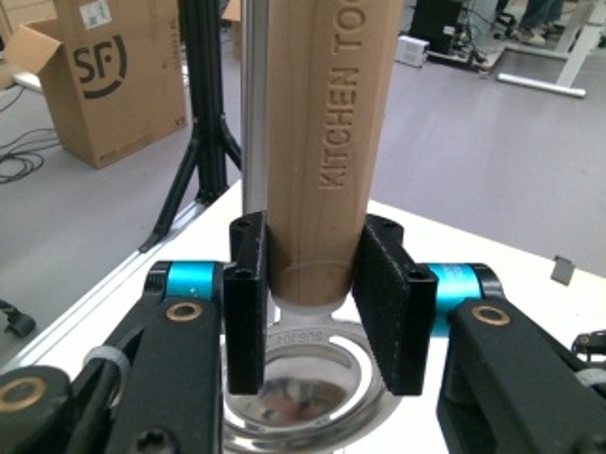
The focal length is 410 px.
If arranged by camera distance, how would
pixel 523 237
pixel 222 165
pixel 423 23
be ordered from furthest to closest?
pixel 423 23 > pixel 523 237 > pixel 222 165

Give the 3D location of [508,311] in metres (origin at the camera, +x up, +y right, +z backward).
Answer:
(-0.015, 0.035, -0.074)

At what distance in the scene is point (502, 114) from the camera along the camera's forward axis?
2.366 meters

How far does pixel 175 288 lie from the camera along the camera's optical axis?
79mm

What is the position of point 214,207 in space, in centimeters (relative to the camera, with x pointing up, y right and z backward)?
(2.9, -12.8, -58.9)

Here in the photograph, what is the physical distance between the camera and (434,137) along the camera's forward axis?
2.102 meters

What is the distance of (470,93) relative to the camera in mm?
2568

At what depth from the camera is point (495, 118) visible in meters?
2.330

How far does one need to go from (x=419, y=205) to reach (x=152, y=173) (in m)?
1.094

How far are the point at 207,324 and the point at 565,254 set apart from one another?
1729 mm

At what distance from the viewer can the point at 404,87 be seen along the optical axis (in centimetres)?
256.7

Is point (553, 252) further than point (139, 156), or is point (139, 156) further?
point (139, 156)

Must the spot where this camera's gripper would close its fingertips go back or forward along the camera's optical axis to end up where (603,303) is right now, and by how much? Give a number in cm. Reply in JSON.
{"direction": "forward", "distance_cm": 39.7}

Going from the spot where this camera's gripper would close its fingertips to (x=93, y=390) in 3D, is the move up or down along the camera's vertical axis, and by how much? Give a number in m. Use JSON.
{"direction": "down", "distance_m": 0.017}

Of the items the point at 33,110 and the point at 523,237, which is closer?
the point at 523,237

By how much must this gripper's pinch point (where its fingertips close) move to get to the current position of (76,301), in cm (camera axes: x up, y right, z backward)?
(-21.3, -66.8, -104.6)

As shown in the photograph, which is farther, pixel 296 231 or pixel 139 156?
pixel 139 156

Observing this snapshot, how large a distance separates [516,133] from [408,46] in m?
1.025

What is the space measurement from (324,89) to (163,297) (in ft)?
0.168

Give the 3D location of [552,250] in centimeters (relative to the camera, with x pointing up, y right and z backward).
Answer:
(-8.5, 88.3, -152.5)

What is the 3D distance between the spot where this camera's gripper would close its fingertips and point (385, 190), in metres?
1.651

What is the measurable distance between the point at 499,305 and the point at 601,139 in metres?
2.662

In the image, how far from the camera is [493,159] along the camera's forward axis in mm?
1983

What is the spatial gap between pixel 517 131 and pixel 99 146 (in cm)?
205.1

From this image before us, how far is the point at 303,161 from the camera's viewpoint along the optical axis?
8.7cm

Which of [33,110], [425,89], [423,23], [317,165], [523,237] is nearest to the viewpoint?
[317,165]

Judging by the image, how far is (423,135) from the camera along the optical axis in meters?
2.116
